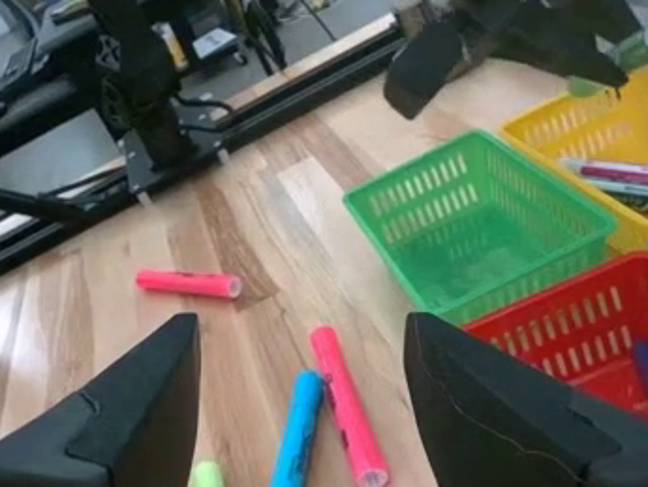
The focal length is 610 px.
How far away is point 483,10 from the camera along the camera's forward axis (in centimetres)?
33.4

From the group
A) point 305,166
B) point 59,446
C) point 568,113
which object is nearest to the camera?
point 59,446

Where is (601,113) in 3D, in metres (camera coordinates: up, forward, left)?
(0.093, 0.461, -0.196)

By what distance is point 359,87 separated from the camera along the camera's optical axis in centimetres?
73.2

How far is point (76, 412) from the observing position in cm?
6.7

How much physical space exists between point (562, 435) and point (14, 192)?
2.370 ft

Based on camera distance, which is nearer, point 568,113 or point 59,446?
point 59,446

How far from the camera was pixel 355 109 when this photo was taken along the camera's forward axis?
0.69 meters

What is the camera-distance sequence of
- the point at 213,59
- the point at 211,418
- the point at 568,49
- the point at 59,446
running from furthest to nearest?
the point at 213,59, the point at 211,418, the point at 568,49, the point at 59,446

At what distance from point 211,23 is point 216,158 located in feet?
9.73

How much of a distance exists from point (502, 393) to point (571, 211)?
1.044ft

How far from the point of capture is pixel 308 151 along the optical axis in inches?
25.88

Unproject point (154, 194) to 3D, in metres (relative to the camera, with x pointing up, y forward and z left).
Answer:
(0.059, 0.712, 0.204)

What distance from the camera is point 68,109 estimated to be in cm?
107.3

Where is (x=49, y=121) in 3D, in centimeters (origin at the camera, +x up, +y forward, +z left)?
(22.6, 106.8, 50.8)

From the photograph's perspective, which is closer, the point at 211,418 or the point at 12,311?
the point at 211,418

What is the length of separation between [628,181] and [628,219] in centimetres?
9.5

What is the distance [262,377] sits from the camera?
421 mm

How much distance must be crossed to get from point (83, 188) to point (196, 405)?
74.4 centimetres

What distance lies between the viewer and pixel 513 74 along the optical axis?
2.048 ft

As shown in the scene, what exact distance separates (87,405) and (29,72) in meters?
1.23

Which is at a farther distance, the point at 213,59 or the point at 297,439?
the point at 213,59

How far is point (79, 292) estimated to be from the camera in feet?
1.98
